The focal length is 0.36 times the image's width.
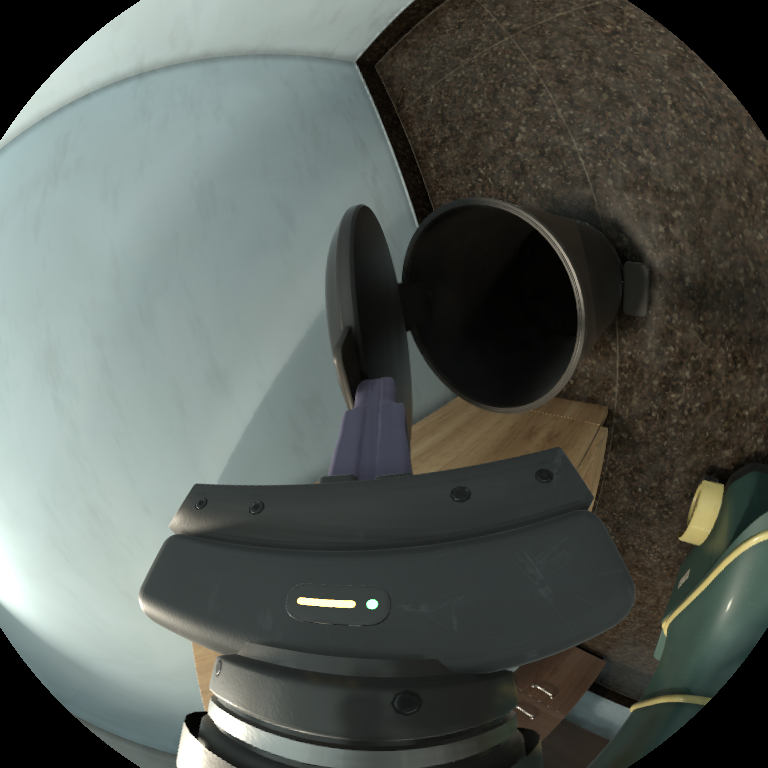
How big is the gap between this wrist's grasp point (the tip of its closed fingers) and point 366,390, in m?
0.018

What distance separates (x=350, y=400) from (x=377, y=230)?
19.3 centimetres

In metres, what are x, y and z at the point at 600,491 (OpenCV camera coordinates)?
(0.571, 0.284, 0.525)

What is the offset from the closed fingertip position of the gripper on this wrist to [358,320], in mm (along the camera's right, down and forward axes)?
(-11, -41, -6)

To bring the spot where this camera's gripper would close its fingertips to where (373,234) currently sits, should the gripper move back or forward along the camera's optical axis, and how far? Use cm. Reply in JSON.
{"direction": "forward", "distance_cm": 6.7}

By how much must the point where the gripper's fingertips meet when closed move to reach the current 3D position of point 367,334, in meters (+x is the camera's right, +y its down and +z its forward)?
(-0.007, -0.035, 0.010)

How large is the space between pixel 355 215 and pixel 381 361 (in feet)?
0.351

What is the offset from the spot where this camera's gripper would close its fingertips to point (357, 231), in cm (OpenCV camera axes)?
(-1.5, -10.8, 1.1)

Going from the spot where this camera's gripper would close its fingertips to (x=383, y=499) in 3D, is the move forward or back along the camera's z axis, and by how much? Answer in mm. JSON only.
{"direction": "back", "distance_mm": 94}

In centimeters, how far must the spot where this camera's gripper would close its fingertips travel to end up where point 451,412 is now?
55.6

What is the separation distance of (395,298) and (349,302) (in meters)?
0.178

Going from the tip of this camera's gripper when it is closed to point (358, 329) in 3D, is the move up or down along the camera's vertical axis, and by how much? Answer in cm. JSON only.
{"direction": "up", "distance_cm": 3.5}

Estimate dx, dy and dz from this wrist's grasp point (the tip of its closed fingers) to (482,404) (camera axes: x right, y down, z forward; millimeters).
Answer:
(126, 20, 175)

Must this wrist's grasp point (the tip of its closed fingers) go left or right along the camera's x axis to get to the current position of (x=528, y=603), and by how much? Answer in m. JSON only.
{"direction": "right", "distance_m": 0.026}

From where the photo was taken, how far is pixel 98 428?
0.297 metres

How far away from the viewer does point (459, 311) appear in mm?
431

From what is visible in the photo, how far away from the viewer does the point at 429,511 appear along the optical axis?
0.053 m

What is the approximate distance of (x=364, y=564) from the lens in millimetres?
44

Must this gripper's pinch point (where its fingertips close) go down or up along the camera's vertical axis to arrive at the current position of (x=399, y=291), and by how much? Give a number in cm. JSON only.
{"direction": "up", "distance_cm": 13.0}

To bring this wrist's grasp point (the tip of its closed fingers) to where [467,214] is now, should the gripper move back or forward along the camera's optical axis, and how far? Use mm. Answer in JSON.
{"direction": "forward", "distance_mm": 126}
